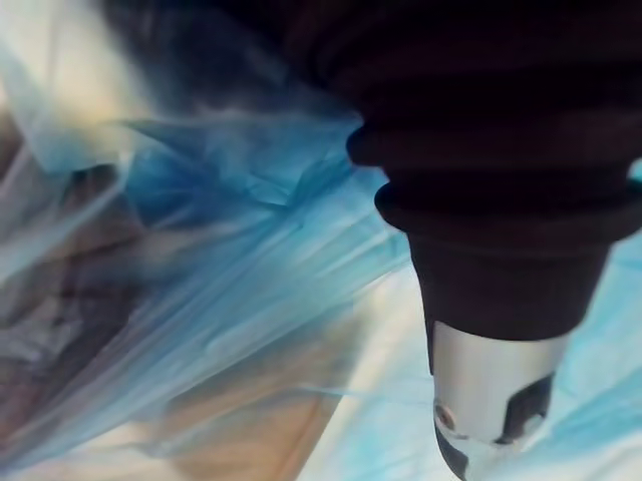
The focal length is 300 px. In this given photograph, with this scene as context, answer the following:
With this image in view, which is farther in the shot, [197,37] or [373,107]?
[197,37]

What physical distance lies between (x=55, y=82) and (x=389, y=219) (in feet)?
0.357

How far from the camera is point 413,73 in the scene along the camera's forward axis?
4.9cm

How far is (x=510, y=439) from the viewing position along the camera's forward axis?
0.228 feet

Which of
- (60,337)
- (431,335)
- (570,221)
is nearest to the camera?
(570,221)

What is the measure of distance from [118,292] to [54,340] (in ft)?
0.094

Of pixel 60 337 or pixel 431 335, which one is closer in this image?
pixel 431 335

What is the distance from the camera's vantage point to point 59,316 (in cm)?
10.6

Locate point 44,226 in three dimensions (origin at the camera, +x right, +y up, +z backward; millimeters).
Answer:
(-93, 8, -99)

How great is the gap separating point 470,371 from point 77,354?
0.428 ft

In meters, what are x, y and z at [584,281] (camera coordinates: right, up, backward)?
(0.047, -0.006, -0.055)

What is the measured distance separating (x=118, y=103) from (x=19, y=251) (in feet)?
0.191

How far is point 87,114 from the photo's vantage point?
97 millimetres

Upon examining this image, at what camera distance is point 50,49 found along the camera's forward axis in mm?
89

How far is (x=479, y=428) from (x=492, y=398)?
0.010 meters

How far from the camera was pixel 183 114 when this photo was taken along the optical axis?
10.0 cm

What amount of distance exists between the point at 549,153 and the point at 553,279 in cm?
2.3

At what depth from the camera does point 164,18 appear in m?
0.086

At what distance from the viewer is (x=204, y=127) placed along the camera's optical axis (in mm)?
103

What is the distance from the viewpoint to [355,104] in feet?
0.199

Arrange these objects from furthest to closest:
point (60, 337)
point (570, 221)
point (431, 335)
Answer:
point (60, 337) → point (431, 335) → point (570, 221)

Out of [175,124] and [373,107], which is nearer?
[373,107]

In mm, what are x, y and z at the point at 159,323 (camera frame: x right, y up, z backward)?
(-62, -27, -111)
